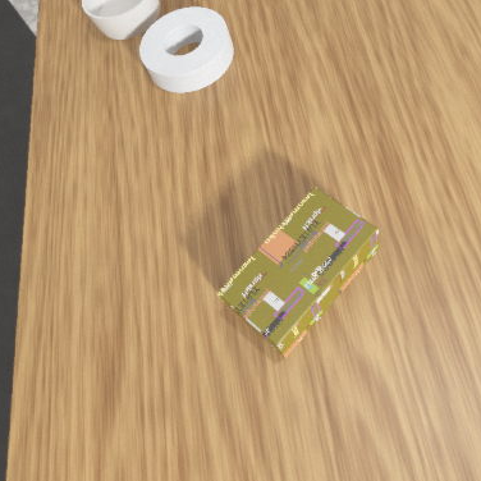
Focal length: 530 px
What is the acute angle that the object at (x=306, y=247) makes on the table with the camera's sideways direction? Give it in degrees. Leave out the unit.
46

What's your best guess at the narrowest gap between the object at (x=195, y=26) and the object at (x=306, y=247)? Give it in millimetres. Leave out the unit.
139

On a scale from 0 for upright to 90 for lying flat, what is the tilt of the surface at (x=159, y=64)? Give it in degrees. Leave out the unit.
89

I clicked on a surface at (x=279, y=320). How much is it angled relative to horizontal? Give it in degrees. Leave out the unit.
0

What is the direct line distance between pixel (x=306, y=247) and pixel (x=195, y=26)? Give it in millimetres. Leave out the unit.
214

